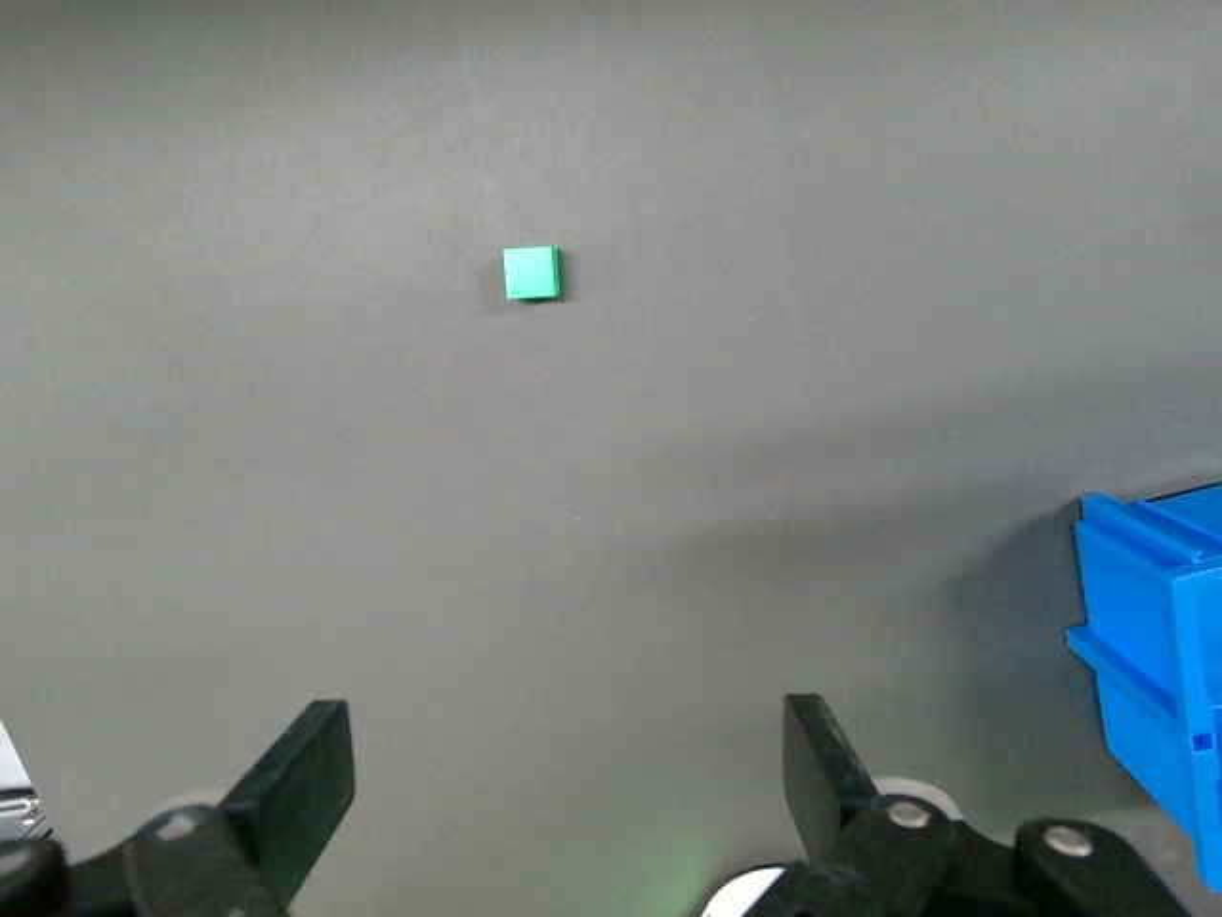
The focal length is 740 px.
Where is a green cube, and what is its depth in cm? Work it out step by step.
Pixel: (531, 268)
Edge pixels: (505, 273), (558, 273)
Apparent size = 558 - 505 = 53 px
Actual size ≈ 4.0 cm
Depth = focal length · actual size / apparent size = 740 · 4.0 / 53 = 55.8 cm
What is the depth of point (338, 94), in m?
0.54
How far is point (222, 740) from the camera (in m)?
0.67
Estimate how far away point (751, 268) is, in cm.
55.8
